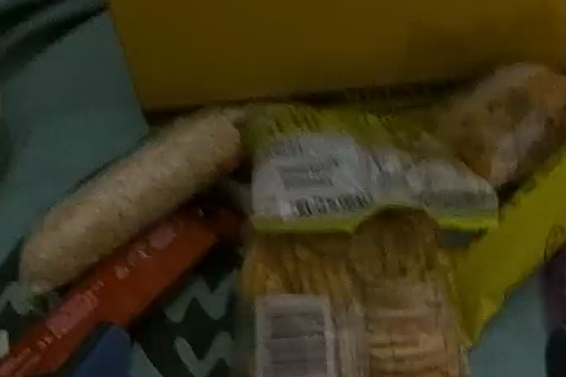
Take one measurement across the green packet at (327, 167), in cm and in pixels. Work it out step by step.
True span: about 7.1 cm
Edge pixels: (253, 168), (466, 167)
Span in pixels = sqrt((466 - 253)^2 + (168 - 167)^2) = 213 px
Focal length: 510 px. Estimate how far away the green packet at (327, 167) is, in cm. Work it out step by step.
Depth = focal length * true span / span in pixels = 510 * 7.1 / 213 = 17.0 cm
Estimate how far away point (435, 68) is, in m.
0.22
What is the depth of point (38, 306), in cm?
17.3
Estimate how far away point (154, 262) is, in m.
0.17
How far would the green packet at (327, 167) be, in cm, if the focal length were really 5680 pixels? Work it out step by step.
Depth = focal length * true span / span in pixels = 5680 * 7.1 / 213 = 189.3 cm
